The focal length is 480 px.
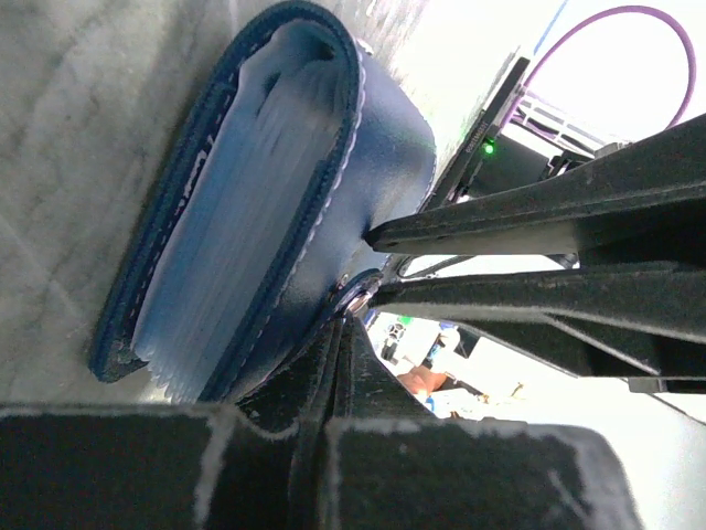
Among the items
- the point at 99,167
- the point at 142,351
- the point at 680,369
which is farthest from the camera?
the point at 680,369

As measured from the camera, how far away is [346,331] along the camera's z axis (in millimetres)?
123

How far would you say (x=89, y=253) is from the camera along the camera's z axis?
2.81 inches

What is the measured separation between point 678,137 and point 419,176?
62 mm

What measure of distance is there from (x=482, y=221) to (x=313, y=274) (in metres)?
0.042

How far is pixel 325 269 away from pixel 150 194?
38 mm

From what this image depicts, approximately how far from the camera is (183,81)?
0.229 feet

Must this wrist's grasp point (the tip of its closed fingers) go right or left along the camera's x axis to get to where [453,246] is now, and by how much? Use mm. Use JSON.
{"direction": "right", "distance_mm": 30}

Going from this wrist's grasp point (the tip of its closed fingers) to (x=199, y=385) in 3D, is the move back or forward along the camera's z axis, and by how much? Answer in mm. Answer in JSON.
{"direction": "back", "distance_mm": 63}

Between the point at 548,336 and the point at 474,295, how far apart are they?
0.043 meters

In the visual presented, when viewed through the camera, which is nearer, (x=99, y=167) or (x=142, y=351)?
(x=99, y=167)

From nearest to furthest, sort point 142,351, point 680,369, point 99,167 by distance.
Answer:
point 99,167
point 142,351
point 680,369

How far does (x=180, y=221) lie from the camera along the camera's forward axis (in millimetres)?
81

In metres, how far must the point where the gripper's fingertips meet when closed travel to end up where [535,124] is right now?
0.649

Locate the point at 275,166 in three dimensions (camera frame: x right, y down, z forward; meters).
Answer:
(-0.013, -0.016, 0.079)

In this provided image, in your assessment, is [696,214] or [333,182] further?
[696,214]

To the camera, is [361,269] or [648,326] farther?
[361,269]

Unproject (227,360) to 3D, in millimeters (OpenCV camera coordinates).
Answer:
(-21, 16, 82)

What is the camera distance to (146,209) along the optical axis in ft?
0.255

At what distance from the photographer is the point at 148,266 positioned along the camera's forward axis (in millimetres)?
81

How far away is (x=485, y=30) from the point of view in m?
0.240

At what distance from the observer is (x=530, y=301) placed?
10.1cm

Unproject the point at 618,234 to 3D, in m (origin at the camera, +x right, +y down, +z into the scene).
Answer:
(0.067, -0.008, 0.119)

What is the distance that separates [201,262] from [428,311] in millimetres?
55

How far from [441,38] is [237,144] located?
12.9cm

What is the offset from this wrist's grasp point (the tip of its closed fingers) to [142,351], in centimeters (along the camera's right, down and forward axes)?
(-3.5, -0.2, -6.1)

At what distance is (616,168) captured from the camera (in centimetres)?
10.0
